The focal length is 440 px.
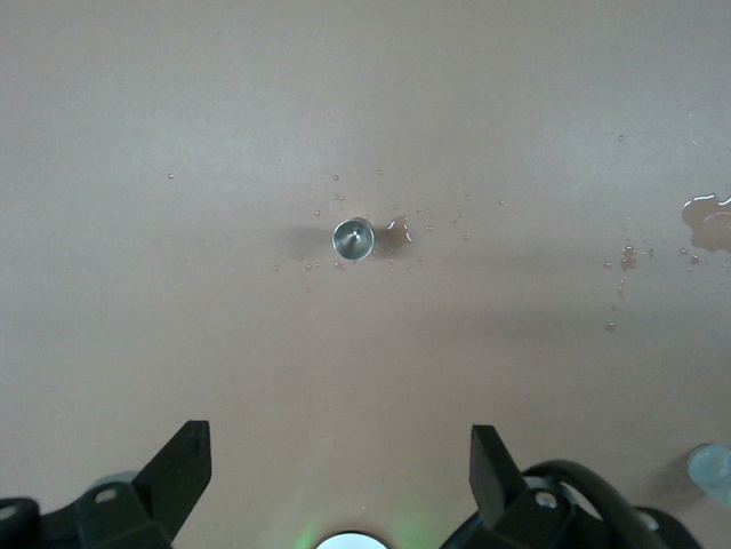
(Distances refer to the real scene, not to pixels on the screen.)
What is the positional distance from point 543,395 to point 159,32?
0.754 metres

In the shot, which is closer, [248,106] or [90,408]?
[248,106]

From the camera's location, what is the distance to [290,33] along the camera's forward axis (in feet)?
1.933

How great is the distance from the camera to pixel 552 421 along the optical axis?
2.228ft

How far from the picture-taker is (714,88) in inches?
22.94

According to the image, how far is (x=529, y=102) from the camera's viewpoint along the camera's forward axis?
594 mm

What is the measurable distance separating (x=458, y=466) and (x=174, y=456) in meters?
0.648

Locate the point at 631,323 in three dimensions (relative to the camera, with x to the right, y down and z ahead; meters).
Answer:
(0.385, 0.064, 0.646)

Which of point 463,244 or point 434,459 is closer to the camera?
point 463,244

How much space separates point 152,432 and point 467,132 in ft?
2.190

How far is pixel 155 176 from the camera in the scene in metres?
0.631

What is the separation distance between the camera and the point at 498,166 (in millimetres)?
611

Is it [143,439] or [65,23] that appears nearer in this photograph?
[65,23]

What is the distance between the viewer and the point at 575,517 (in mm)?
101

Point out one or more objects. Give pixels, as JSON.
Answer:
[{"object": "small metal cup", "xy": [353, 240]}]

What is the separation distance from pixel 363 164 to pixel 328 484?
19.87 inches

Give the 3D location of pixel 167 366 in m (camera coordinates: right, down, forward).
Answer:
(-0.314, 0.135, 0.685)

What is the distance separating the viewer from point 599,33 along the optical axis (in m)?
0.575
